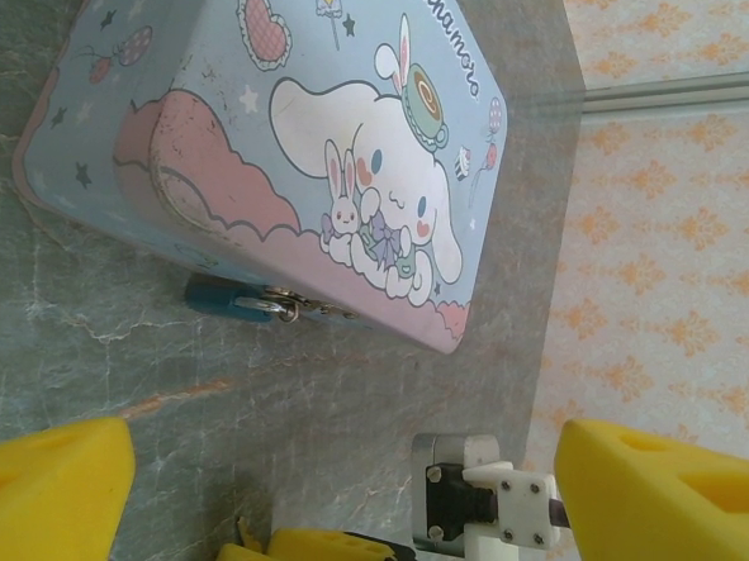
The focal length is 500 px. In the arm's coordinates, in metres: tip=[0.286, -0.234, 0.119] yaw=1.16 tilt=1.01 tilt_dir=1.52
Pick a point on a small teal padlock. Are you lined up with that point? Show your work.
Small teal padlock: at (223, 299)
Going straight down, the gripper lands at: (58, 344)
Error right in the picture ≈ 0.049 m
Error up in the picture ≈ 0.007 m
Picture right, in the arm's axes = (cos(yaw), sin(yaw)) = (cos(1.16), sin(1.16)) = (0.399, 0.917)
Picture up, in the arm's axes = (-sin(yaw), cos(yaw)) = (-0.917, 0.399)
Move = error right * picture right + error up * picture up = 0.049 * (0.399, 0.917) + 0.007 * (-0.917, 0.399) = (0.013, 0.048) m
Goal = tip + move = (0.286, -0.234) + (0.013, 0.048) = (0.299, -0.186) m
Length of the move = sqrt(0.013^2 + 0.048^2) = 0.050 m
Lined up (within 0.02 m)? 0.050 >= 0.02, so no
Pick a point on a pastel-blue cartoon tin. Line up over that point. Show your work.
Pastel-blue cartoon tin: at (320, 94)
Going straight down, the gripper lands at: (58, 344)
Error right in the picture ≈ 0.039 m
Error up in the picture ≈ 0.071 m
Picture right, in the arm's axes = (cos(yaw), sin(yaw)) = (cos(1.16), sin(1.16)) = (0.399, 0.917)
Picture up, in the arm's axes = (-sin(yaw), cos(yaw)) = (-0.917, 0.399)
Move = error right * picture right + error up * picture up = 0.039 * (0.399, 0.917) + 0.071 * (-0.917, 0.399) = (-0.050, 0.064) m
Goal = tip + move = (0.286, -0.234) + (-0.050, 0.064) = (0.236, -0.170) m
Length of the move = sqrt((-0.050)^2 + 0.064^2) = 0.081 m
Lined up already (within 0.02 m)? 0.081 >= 0.02, so no
